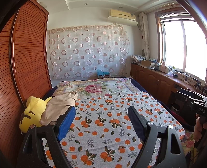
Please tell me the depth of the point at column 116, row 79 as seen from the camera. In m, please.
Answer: 1.52 m
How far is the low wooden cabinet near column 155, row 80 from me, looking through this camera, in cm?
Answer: 137 cm
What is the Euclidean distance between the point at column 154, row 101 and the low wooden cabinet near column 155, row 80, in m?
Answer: 1.21 m
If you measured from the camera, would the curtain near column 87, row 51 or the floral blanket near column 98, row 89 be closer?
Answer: the floral blanket
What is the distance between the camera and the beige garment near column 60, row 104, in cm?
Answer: 36 cm
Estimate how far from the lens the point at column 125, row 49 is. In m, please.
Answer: 1.99 m
